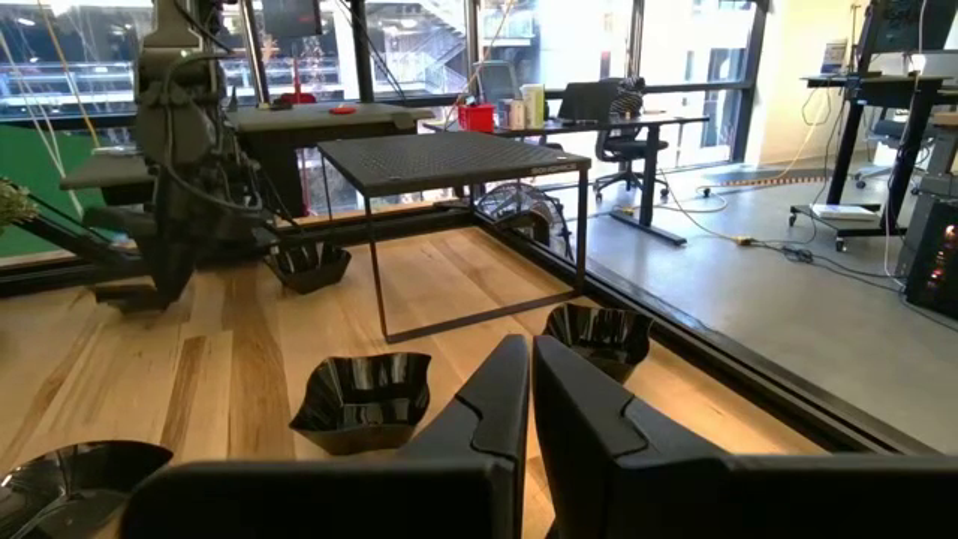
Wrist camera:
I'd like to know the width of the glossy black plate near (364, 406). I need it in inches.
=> 3.5in
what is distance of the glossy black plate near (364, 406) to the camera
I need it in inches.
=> 14.1in
